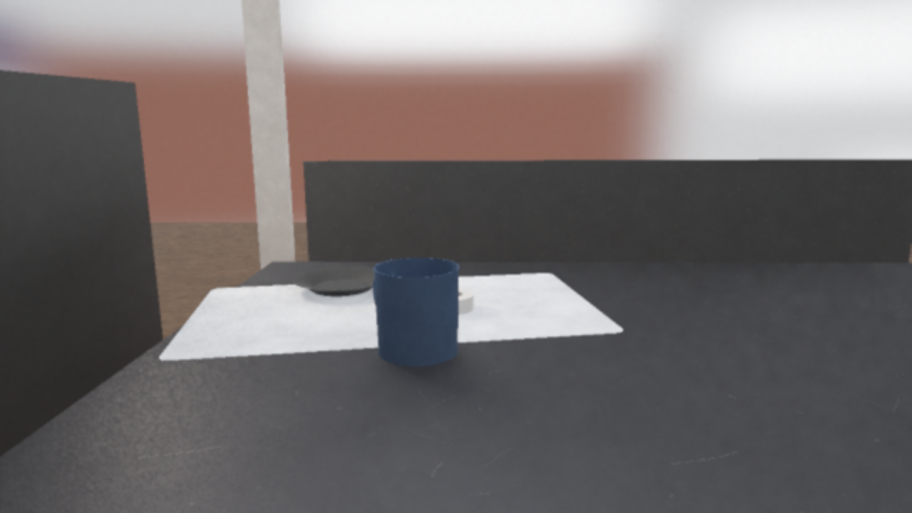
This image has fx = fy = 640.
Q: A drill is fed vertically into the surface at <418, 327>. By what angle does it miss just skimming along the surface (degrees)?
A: 1°
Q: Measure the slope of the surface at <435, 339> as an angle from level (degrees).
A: 88°
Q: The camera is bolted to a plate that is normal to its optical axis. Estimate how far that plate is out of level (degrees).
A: 78°
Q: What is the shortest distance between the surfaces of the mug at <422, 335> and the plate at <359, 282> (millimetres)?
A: 135 millimetres
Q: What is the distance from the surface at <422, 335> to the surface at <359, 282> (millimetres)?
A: 331 millimetres
